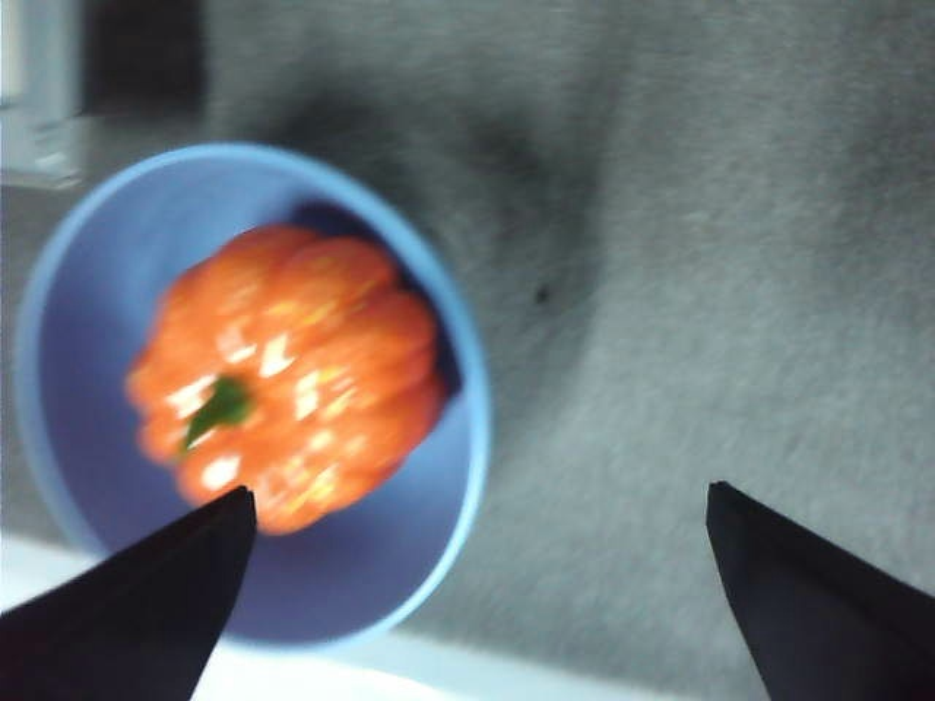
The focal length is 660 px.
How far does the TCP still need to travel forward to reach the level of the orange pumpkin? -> 46 millimetres.
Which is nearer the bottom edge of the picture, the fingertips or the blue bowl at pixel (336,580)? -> The blue bowl at pixel (336,580).
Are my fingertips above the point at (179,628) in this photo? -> Yes.
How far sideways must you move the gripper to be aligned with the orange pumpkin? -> 50 millimetres left.
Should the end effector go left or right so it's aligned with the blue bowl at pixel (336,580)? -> Left.
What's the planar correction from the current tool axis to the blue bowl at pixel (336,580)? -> 43 millimetres left; 63 millimetres down.
